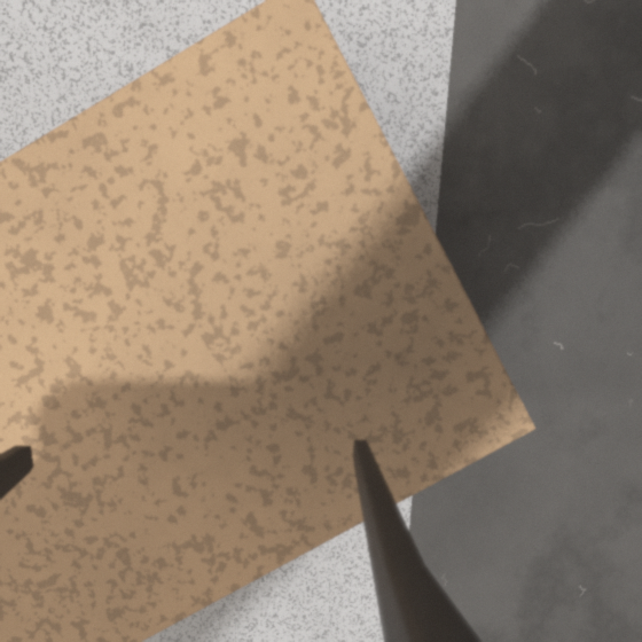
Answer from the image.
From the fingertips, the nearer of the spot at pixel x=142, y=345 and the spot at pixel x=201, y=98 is the spot at pixel x=142, y=345.
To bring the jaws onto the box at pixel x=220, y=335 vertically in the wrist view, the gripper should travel 0.024 m up.
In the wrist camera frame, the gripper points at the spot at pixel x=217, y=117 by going up.
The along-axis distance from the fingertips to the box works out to 0.031 m.
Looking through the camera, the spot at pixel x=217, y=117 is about 0.129 m away.
